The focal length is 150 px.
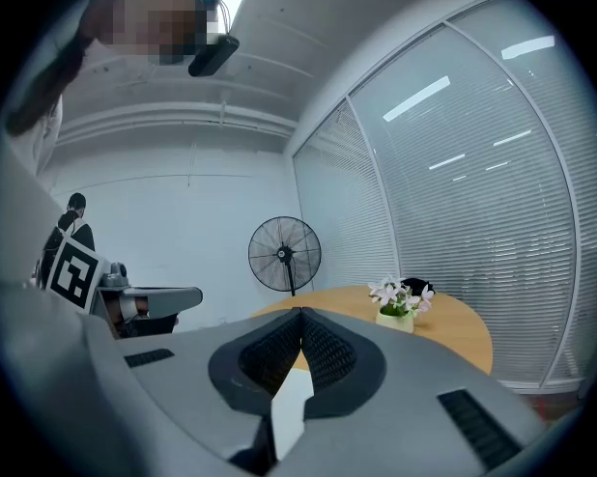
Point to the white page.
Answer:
(291, 399)

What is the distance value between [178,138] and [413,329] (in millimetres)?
2848

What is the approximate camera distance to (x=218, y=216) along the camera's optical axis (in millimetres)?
1597

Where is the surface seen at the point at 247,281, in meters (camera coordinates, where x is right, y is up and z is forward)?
(-0.600, -0.512, 1.646)

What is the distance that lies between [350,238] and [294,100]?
219.7 cm

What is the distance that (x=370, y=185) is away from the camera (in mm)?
1008

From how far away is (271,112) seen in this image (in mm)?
1695

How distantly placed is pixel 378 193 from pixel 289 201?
1.310 m

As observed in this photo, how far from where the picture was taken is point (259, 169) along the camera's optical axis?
6.260ft

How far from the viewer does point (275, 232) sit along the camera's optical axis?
154.7cm

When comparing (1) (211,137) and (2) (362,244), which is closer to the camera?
(2) (362,244)

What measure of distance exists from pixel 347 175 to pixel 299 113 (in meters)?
1.350

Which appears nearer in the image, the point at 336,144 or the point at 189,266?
the point at 336,144

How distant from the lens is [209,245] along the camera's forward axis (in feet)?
4.968

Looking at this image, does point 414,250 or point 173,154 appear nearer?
point 414,250

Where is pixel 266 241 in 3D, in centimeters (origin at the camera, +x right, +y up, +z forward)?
(-35.8, -3.8, 158.9)

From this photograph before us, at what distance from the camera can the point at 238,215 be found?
1.701 meters

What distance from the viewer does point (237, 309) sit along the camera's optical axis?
154.9 centimetres
